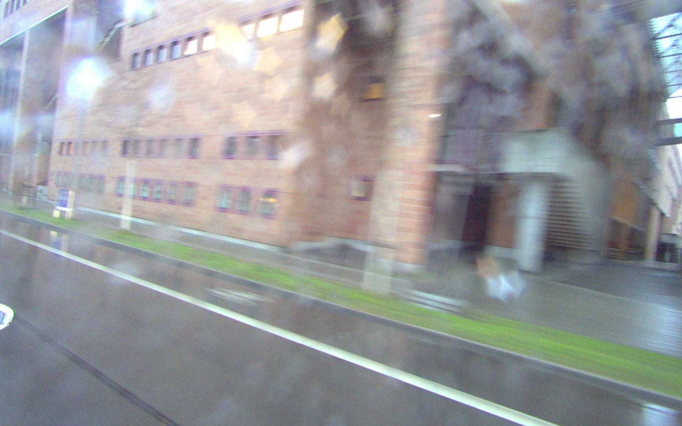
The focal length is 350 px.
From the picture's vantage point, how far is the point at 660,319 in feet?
26.0

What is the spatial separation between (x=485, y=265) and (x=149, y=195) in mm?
15293

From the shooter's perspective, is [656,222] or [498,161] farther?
[656,222]

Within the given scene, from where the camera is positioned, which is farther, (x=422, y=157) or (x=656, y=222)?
(x=656, y=222)

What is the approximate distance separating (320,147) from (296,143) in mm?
1368

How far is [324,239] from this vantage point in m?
14.0

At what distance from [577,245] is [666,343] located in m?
11.4

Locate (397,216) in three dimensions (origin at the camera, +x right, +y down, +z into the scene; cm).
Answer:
(157, -18, 997)

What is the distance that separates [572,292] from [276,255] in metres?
9.00

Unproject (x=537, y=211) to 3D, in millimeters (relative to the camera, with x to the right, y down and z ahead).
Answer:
(7051, -373, 12693)

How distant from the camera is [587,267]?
15.7 metres

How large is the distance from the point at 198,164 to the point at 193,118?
205 centimetres

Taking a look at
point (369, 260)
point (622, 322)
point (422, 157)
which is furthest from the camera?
point (369, 260)

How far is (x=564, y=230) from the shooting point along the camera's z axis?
615 inches

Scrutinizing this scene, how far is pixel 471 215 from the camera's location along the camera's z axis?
19.2 m

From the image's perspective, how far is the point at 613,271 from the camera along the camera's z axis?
49.1 ft

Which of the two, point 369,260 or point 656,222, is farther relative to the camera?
point 656,222

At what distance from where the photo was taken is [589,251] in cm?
1691

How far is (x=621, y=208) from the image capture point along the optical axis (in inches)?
1181

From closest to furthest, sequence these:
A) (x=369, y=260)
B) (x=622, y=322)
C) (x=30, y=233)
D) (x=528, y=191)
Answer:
(x=622, y=322)
(x=369, y=260)
(x=528, y=191)
(x=30, y=233)

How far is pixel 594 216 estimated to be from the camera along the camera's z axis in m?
15.7

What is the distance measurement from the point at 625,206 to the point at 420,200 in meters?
31.3

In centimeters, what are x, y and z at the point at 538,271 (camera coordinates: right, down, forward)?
(751, 178, 1343)
